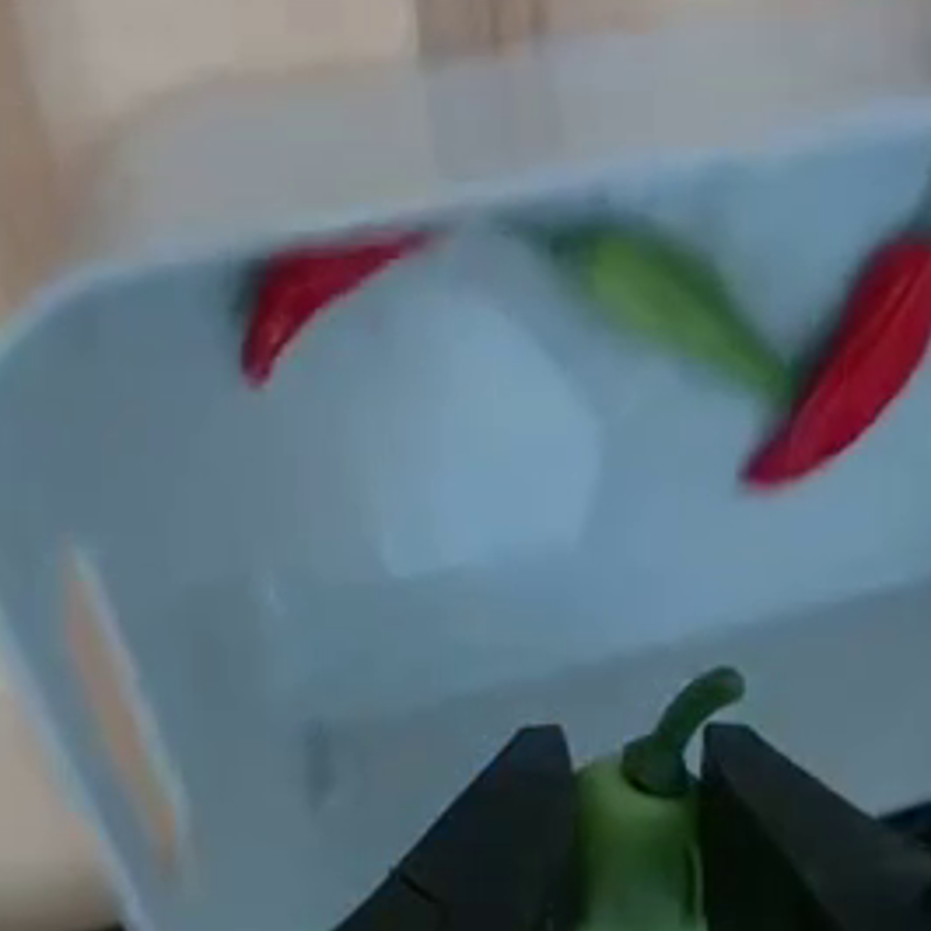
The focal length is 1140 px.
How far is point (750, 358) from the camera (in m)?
0.205
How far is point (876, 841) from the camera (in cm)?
8.0
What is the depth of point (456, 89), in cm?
16.2
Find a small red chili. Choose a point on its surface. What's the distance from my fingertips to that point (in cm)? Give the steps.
Where the fingertips would meet: pixel (635, 785), depth ≈ 10.9 cm
Small red chili: pixel (897, 306), depth ≈ 20.2 cm
Forward = object depth − fingertip depth = 20.2 − 10.9 = 9.3 cm
Right of the fingertips ≈ 5.6 cm
Down from the fingertips ≈ -6.9 cm
Total distance = √(forward² + right² + down²) = √(9.3² + 5.6² + (-6.9)²) = 12.9 cm
